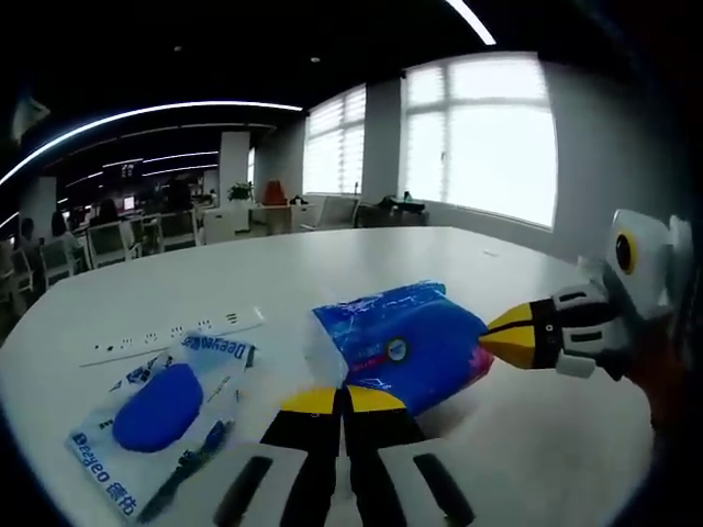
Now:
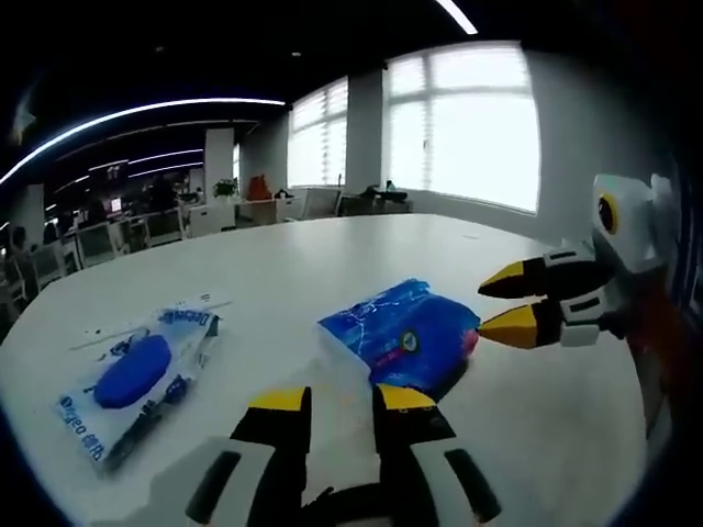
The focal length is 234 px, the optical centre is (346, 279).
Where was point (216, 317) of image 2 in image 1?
[253, 348]
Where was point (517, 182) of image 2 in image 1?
[533, 197]
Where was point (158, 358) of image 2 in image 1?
[188, 394]
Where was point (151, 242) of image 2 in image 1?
[163, 242]
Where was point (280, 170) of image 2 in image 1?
[296, 176]
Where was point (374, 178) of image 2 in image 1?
[391, 188]
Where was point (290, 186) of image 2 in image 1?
[306, 192]
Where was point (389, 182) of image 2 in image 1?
[406, 193]
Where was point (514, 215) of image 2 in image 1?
[530, 230]
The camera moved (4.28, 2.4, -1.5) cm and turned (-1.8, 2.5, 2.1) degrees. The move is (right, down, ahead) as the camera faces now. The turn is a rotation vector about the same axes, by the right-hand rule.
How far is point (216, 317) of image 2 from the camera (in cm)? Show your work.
In image 1: (253, 348)
Lens distortion: too large to triangulate
Estimated depth ≈ 23.5 cm
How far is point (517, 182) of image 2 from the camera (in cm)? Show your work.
In image 1: (533, 197)
Lens distortion: too large to triangulate
Estimated depth ≈ 136.9 cm
